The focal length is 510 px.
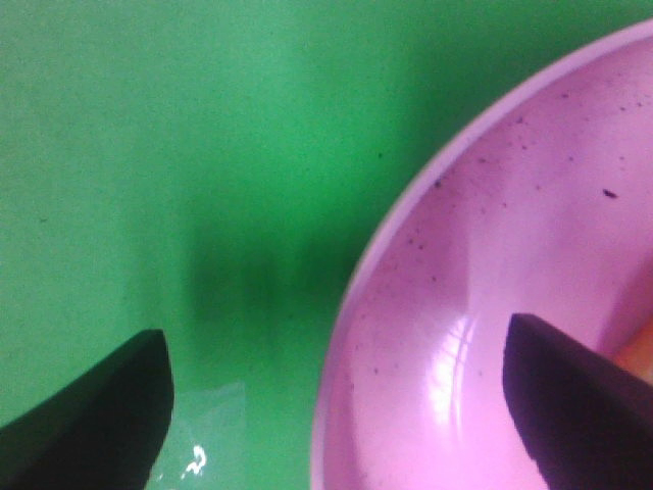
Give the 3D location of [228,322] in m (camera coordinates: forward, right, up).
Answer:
(0.140, -0.027, -0.026)

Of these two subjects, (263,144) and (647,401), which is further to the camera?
(263,144)

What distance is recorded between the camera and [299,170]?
0.134 m

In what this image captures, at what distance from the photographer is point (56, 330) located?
0.451ft

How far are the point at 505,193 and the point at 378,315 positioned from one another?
47 millimetres

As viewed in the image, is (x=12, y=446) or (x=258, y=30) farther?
(x=258, y=30)

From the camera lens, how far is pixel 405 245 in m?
0.135

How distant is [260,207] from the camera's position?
0.444ft

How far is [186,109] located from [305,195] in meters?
0.037

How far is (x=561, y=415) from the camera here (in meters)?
0.093

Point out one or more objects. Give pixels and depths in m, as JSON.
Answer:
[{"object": "round pink plate", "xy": [510, 235], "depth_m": 0.139}]

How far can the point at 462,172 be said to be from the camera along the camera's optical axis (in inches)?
5.26

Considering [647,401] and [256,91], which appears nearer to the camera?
[647,401]

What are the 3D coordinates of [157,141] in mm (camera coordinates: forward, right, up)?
(131, -43, 22)

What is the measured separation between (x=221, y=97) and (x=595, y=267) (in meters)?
0.111

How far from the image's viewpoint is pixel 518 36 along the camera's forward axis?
13.2 cm

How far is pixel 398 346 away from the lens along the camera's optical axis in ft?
0.457

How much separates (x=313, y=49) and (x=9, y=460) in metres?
0.105
